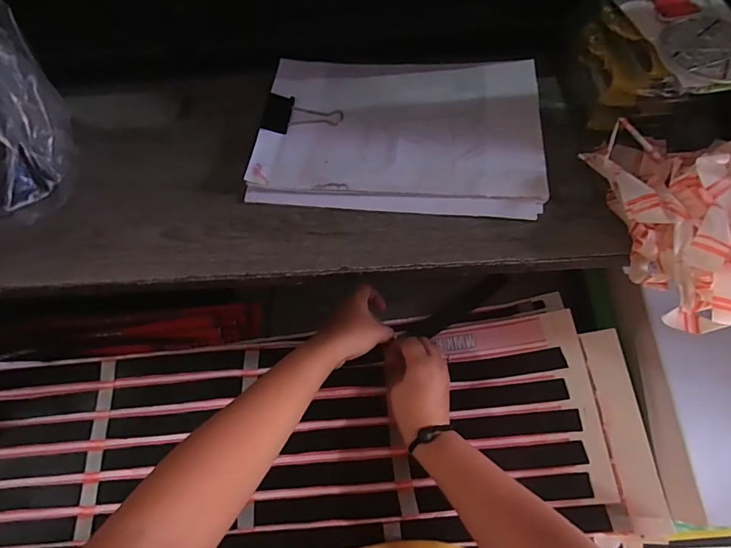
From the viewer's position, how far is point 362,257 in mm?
297

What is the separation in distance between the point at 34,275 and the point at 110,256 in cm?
5.0

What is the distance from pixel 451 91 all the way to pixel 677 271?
8.43 inches

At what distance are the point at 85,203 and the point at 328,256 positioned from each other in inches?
7.96

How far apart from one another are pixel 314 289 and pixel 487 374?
258 millimetres

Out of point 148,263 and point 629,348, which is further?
point 629,348

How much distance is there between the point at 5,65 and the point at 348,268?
0.883ft

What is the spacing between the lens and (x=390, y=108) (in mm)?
349

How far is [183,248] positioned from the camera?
1.035ft

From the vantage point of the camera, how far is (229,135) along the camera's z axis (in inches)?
13.89

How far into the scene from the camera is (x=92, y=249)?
32.4 centimetres

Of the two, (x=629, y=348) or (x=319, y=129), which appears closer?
(x=319, y=129)

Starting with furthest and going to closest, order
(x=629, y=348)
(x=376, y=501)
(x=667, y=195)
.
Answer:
(x=376, y=501)
(x=629, y=348)
(x=667, y=195)

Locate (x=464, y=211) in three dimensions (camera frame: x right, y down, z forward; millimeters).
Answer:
(71, -45, 304)

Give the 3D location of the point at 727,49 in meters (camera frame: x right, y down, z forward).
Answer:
(0.245, -0.152, 0.281)

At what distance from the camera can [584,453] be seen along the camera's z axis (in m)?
0.466

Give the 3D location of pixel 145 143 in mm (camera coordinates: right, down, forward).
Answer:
(-183, -109, 368)

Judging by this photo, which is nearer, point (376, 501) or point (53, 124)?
point (53, 124)

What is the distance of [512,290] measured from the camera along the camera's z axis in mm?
565

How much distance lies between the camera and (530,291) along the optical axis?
1.837 ft

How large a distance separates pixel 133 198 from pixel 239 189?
0.086 m

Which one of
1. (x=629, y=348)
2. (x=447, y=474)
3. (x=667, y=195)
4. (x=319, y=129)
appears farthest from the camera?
(x=629, y=348)

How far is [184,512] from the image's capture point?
317mm
